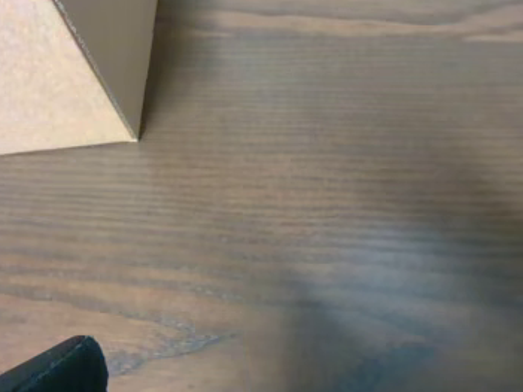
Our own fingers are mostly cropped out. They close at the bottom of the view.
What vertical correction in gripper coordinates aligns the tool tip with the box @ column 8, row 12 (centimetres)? up: 5.9
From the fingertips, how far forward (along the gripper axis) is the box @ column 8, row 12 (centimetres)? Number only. 11.9
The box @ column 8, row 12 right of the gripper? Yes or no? No.
